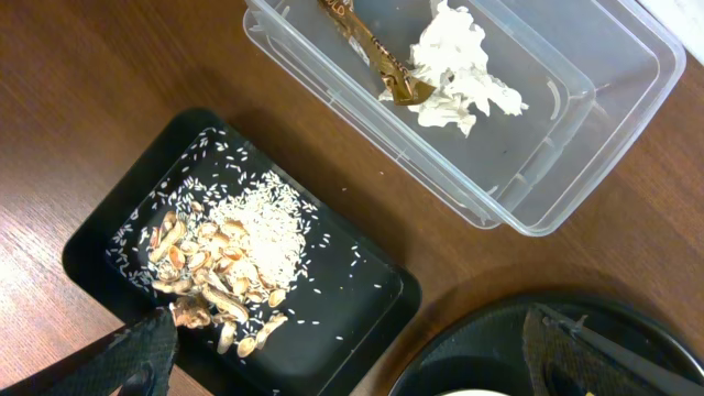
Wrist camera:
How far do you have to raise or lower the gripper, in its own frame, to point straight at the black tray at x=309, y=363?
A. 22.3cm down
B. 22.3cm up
A
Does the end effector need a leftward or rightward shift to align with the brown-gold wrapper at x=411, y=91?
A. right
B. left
A
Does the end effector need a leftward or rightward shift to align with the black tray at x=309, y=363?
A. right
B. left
B
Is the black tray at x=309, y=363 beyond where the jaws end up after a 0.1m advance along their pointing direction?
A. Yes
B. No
A
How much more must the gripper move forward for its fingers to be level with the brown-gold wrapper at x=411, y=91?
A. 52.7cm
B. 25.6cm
B
